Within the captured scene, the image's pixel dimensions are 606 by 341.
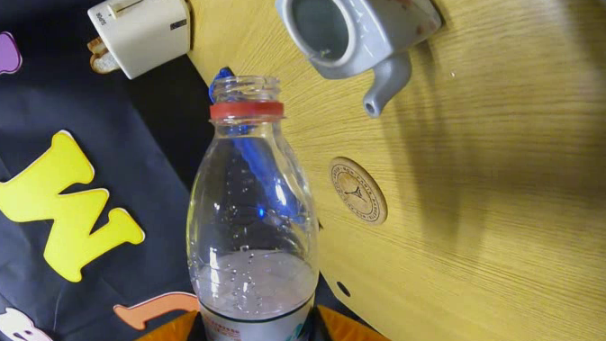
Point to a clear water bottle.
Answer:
(253,224)

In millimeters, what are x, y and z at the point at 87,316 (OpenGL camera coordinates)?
(-526, -410, -477)

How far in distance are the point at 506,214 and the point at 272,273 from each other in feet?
0.564

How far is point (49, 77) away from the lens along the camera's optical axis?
0.377m

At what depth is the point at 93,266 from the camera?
18.69 inches

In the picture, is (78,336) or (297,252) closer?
(297,252)

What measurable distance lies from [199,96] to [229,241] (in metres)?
0.509

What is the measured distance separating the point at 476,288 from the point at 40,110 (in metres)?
0.754

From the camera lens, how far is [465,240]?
217 mm

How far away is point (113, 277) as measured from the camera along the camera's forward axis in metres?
0.495

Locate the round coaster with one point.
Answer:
(359, 190)

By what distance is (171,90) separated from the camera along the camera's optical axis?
19.78 inches

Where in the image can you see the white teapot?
[352, 17]

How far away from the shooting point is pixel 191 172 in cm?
53.1

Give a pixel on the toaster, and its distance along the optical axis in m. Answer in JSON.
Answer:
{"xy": [141, 26], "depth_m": 0.301}

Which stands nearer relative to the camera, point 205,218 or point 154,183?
point 205,218

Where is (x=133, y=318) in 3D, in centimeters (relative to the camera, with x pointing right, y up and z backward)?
(-40.5, -41.3, -52.5)

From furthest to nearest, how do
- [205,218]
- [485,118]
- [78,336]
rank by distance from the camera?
[78,336]
[485,118]
[205,218]

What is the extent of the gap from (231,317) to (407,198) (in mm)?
211

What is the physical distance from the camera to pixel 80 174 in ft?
1.434

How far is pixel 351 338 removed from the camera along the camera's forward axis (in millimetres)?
99
